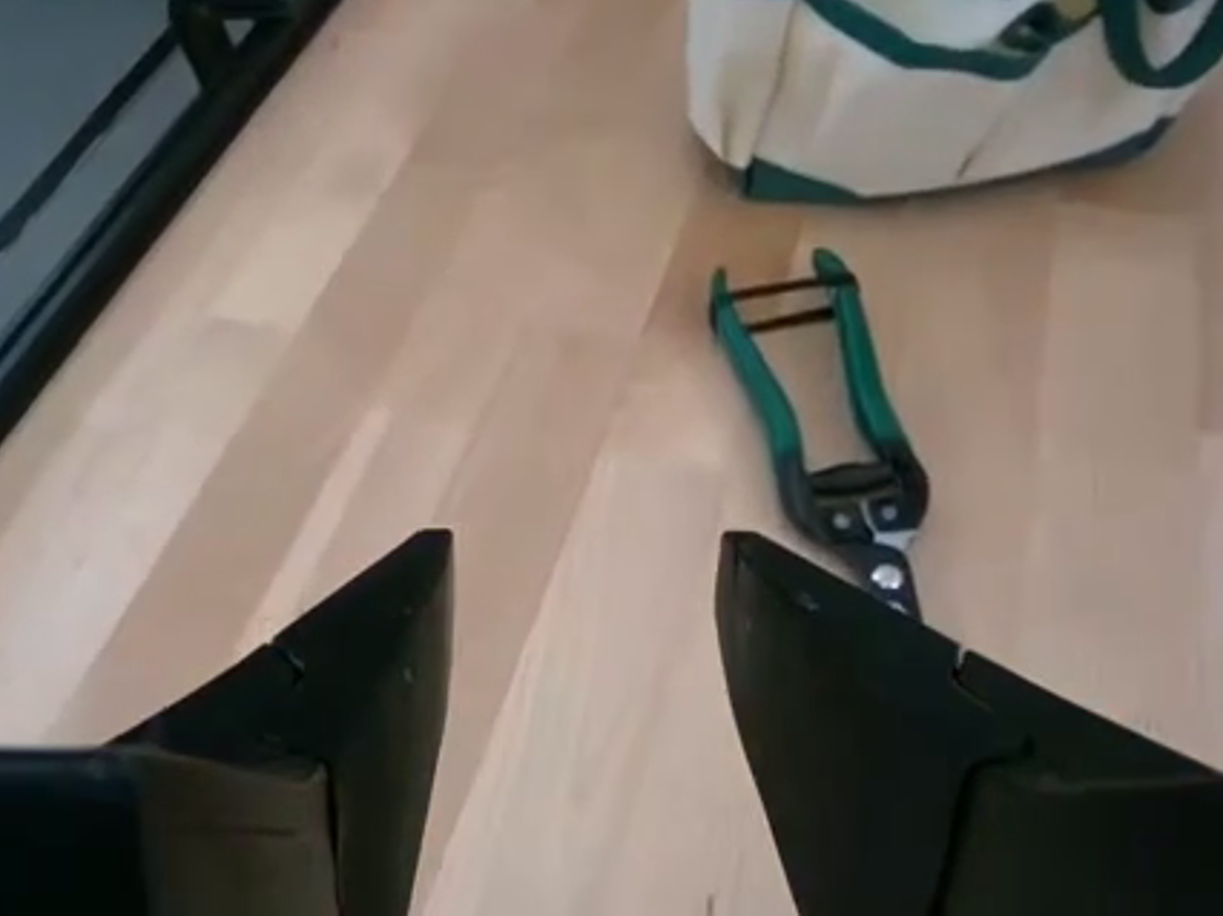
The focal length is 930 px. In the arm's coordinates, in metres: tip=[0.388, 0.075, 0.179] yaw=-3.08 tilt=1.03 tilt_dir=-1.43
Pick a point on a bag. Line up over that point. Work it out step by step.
Bag: at (957, 35)
Where the gripper would land: (632, 900)
Offset right in the image ≈ 0.130 m
Offset up in the image ≈ 0.226 m
Image right, in the arm's axes = (cos(yaw), sin(yaw)) = (cos(-3.08), sin(-3.08)) = (-0.998, -0.062)
Image up, in the arm's axes = (-sin(yaw), cos(yaw)) = (0.062, -0.998)
Move = offset right × image right + offset up × image up = 0.130 × (-0.998, -0.062) + 0.226 × (0.062, -0.998) = (-0.116, -0.234) m
Goal = tip + move = (0.388, 0.075) + (-0.116, -0.234) = (0.272, -0.159) m
Length of the move = √((-0.116)² + (-0.234)²) = 0.261 m
Lined up before the move (within 0.02 m)? 0.261 ≥ 0.02, so no
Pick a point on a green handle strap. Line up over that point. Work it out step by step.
Green handle strap: at (1123, 10)
Where the gripper would land: (632, 900)
Offset right in the image ≈ 0.174 m
Offset up in the image ≈ 0.215 m
Image right, in the arm's axes = (cos(yaw), sin(yaw)) = (cos(-3.08), sin(-3.08)) = (-0.998, -0.062)
Image up, in the arm's axes = (-sin(yaw), cos(yaw)) = (0.062, -0.998)
Move = offset right × image right + offset up × image up = 0.174 × (-0.998, -0.062) + 0.215 × (0.062, -0.998) = (-0.160, -0.225) m
Goal = tip + move = (0.388, 0.075) + (-0.160, -0.225) = (0.228, -0.150) m
Length of the move = √((-0.160)² + (-0.225)²) = 0.276 m
Lined up before the move (within 0.02 m)? 0.276 ≥ 0.02, so no
